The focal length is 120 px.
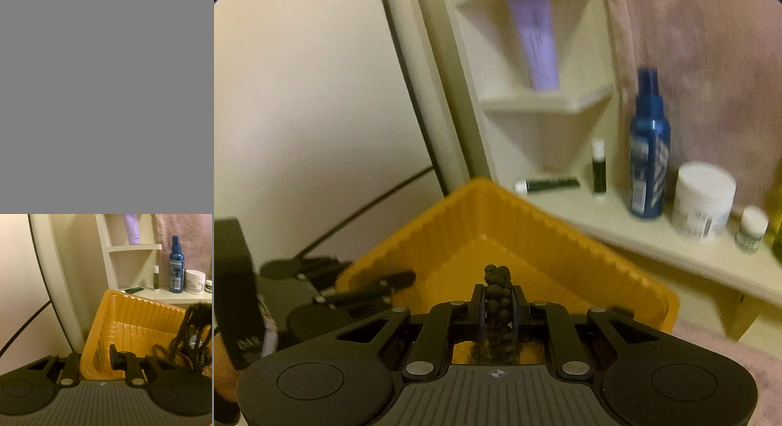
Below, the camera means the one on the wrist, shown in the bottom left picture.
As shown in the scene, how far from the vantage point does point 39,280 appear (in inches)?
12.53

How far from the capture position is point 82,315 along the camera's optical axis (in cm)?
45.6

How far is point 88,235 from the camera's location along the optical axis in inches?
11.52

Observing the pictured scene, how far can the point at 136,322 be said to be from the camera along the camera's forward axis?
0.877 feet

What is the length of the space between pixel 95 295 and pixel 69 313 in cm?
10.8

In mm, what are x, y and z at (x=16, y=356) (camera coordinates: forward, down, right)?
(225, 89, -213)

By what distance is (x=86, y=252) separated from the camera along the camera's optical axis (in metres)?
0.325

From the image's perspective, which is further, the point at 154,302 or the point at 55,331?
the point at 55,331

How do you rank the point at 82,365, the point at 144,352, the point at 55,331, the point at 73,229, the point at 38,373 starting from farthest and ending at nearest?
the point at 55,331, the point at 73,229, the point at 144,352, the point at 82,365, the point at 38,373

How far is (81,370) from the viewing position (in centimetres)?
8.7

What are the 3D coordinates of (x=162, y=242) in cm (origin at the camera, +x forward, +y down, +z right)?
(26.0, -21.2, 15.8)

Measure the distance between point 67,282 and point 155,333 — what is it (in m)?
0.316

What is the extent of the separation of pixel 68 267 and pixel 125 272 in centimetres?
18.2

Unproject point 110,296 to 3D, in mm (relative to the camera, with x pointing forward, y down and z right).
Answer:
(241, -46, 8)

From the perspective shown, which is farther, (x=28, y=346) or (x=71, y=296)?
(x=71, y=296)

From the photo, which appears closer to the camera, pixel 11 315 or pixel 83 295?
pixel 11 315

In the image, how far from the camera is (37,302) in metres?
0.315

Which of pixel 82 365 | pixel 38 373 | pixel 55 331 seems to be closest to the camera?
pixel 38 373

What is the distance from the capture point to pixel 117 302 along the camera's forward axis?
0.252m

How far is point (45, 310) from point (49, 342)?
0.103 metres

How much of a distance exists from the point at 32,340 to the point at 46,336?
0.066m

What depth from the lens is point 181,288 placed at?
276 mm

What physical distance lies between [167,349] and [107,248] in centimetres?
24.6
